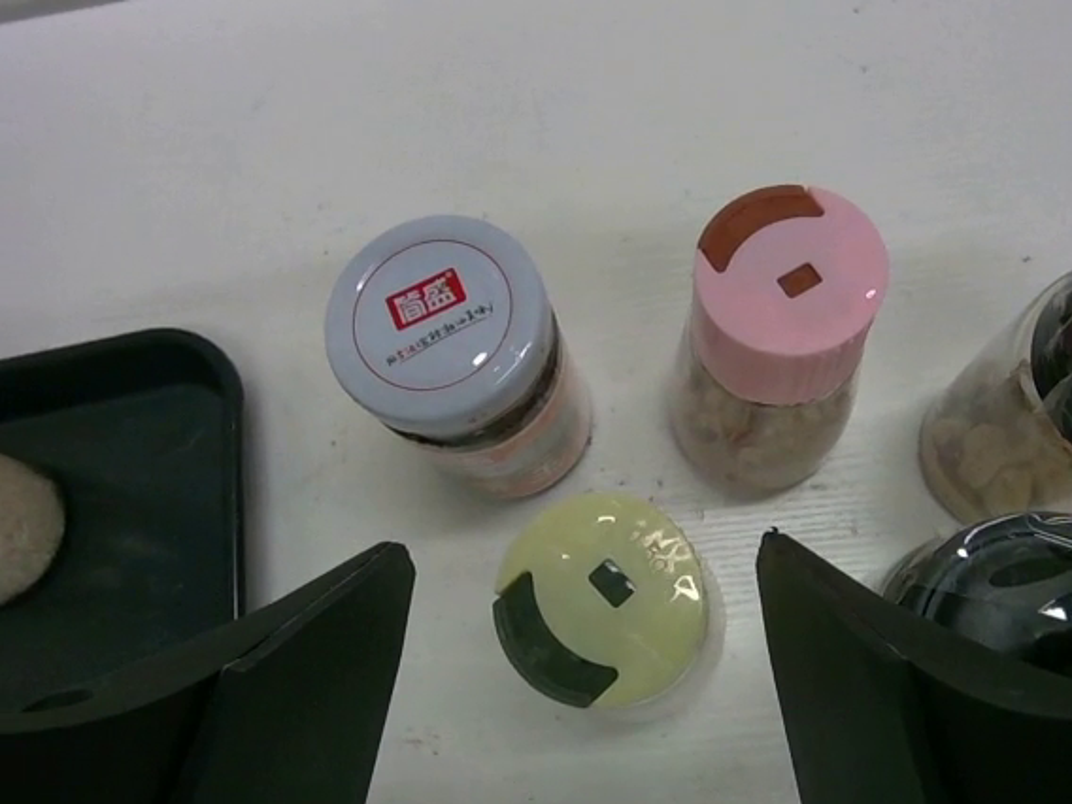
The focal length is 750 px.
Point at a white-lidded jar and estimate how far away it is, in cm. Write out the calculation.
Position in the image: (446, 344)
Edge pixels: (360, 402), (556, 323)
Span in the image = √((556 - 360)² + (402 - 323)²) = 211 px
Real span ≈ 5.6 cm
Depth = focal length · real span / span in the image = 750 · 5.6 / 211 = 19.9 cm
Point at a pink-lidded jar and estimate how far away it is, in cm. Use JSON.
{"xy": [789, 274], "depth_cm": 17.6}
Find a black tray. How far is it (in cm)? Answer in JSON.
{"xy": [133, 419], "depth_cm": 30.7}
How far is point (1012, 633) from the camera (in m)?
0.143
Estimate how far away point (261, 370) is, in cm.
30.7
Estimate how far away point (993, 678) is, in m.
0.076
